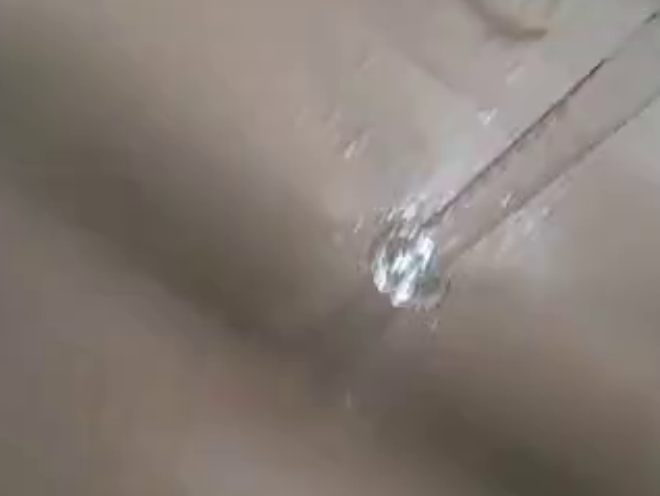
Prompt: Taking depth into account, what's the distance between the surface at (125,447) and the surface at (422,148)? [inches] Round it.
Response: ~12 inches

Prompt: How far into the scene is the surface at (55,441), counting from the camera? [inches] Round it.
Response: ~16 inches

Prompt: Give me the direct distance from the surface at (283,61) to the surface at (461,449). [inches] Round it.
Response: ~12 inches

